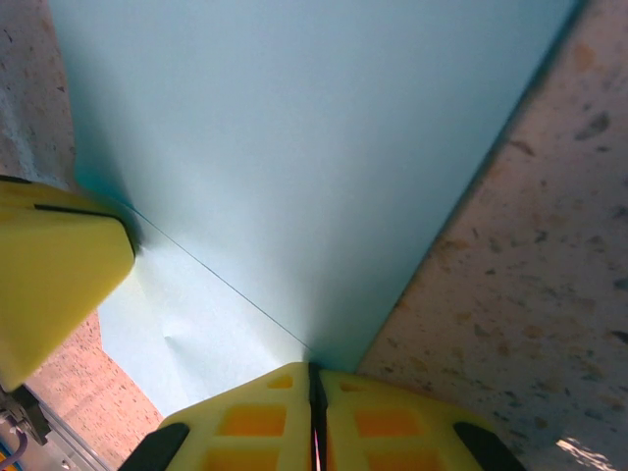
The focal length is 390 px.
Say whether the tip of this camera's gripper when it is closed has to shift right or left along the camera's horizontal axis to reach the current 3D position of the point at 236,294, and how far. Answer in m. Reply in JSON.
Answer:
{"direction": "left", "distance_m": 0.021}

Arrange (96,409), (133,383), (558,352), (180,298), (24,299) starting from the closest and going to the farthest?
(558,352) < (24,299) < (180,298) < (133,383) < (96,409)

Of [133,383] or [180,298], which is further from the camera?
[133,383]

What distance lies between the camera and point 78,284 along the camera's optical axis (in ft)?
0.297

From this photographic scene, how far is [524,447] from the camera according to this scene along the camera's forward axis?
0.068m

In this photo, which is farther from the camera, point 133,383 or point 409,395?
point 133,383

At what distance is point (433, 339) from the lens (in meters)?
0.068

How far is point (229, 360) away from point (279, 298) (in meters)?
0.037

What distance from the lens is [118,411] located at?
201 millimetres

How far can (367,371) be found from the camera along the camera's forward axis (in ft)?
0.267

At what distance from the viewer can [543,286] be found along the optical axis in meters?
0.054

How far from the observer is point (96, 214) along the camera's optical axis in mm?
103

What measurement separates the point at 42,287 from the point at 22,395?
327mm

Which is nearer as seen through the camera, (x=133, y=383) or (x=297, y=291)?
(x=297, y=291)

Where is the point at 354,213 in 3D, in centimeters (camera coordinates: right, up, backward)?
(0.7, 0.4, -6.6)

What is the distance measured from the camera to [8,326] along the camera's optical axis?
0.077 m

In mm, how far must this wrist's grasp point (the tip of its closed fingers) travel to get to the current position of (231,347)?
29

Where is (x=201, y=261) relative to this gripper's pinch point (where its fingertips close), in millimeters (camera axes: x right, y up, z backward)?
(-30, 29, -4)

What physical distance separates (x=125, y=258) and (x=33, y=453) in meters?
0.429

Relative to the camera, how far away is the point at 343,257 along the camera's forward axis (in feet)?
0.233

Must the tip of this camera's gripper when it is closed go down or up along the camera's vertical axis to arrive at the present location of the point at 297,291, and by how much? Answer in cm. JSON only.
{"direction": "up", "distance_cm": 2.3}

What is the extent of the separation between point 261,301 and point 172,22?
0.196 ft

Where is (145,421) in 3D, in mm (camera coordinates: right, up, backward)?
(-81, -87, -181)

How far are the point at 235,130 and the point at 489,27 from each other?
0.148ft

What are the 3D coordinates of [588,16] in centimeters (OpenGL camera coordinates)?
(2.8, 2.3, -3.9)

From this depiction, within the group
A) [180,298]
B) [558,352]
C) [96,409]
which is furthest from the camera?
[96,409]

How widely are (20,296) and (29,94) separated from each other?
64mm
